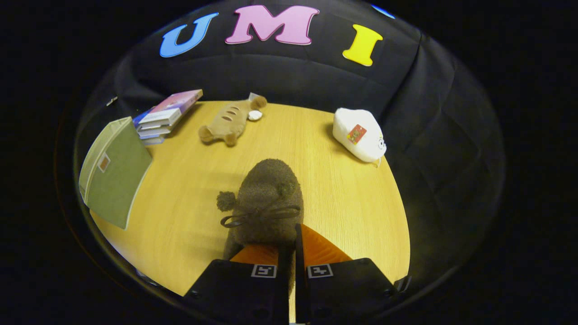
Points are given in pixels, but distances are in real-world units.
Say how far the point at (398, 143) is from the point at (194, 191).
84.3cm

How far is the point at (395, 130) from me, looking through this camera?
60.4cm

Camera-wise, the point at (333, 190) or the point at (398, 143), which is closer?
The point at (333, 190)

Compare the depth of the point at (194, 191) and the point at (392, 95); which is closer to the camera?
The point at (194, 191)

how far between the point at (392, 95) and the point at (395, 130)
21.1cm

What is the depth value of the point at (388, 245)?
23.1cm

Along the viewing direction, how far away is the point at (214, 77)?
47.1cm

